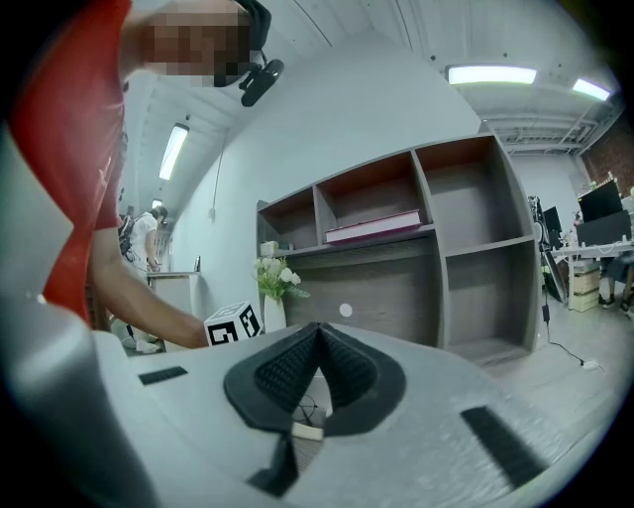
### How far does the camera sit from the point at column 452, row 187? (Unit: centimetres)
roughly 35.5 centimetres

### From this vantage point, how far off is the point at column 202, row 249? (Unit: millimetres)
roughly 1441 millimetres

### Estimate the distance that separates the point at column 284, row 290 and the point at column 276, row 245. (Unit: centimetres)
roughly 19.5 centimetres

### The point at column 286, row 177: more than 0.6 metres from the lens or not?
yes

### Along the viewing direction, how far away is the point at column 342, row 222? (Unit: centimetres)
roughly 55.5 centimetres

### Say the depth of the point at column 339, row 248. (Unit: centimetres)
roughly 46.2 centimetres

